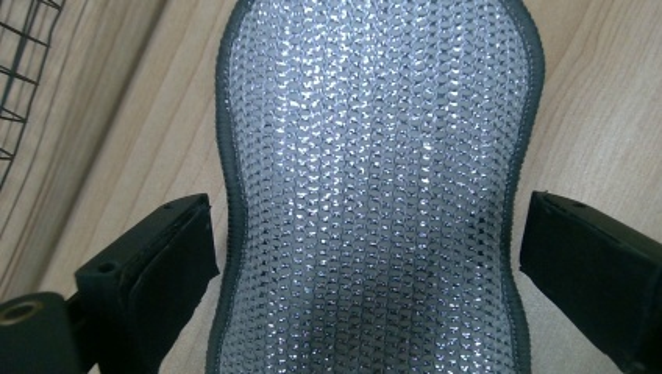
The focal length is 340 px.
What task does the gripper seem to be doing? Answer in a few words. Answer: Picking up a scrubbing pad
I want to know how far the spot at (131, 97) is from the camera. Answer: approx. 0.117 m
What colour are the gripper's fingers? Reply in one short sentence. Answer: The gripper's fingers are black.
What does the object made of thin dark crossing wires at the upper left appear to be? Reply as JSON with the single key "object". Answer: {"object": "wire basket or rack"}
